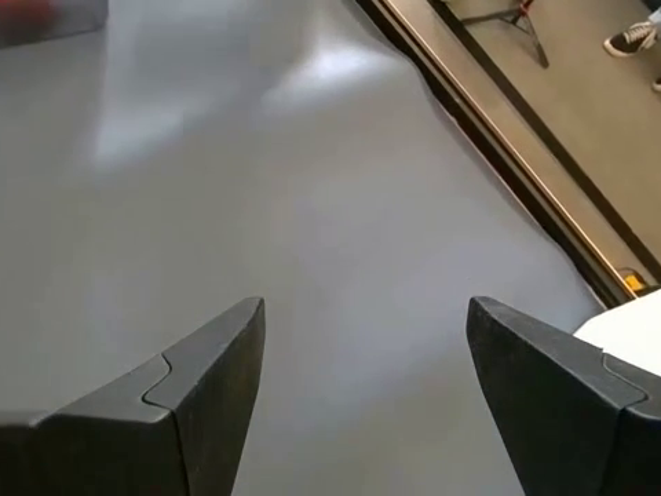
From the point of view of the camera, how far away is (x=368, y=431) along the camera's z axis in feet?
1.176

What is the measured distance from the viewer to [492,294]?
1.404 feet

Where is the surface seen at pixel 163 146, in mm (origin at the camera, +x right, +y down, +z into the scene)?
(-151, -91, 403)

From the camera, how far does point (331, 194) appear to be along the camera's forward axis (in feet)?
1.396

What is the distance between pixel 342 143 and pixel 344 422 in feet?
0.856

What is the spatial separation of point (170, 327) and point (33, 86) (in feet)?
0.825

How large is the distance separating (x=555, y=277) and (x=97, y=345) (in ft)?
1.395

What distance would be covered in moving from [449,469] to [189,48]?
457 mm

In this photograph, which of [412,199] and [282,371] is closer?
[282,371]

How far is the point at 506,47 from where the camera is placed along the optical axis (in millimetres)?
1787

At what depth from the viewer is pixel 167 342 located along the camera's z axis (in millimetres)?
348

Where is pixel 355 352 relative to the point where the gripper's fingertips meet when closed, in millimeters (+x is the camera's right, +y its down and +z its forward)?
(9, 70, 270)

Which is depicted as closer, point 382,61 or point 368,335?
point 368,335

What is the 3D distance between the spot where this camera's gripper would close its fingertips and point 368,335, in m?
0.284

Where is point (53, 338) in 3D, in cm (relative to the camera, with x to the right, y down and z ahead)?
(-20.7, 6.7, 33.2)

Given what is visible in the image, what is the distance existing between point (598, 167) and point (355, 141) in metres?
1.597

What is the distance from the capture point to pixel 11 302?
33.4 cm

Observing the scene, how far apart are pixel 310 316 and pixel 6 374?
0.226 meters

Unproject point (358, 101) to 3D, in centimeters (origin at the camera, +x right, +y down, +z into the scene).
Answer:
(3.0, -15.5, 47.0)

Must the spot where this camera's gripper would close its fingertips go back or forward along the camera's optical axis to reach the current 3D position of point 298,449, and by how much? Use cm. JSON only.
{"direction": "forward", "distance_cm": 23.3}

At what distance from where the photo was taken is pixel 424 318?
0.403 meters

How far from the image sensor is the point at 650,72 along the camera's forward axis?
6.387ft

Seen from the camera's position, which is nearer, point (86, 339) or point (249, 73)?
point (86, 339)

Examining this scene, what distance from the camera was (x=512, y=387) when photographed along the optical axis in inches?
3.32

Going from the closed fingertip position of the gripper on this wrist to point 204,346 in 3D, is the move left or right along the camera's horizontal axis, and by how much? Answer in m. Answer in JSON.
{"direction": "left", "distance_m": 0.034}
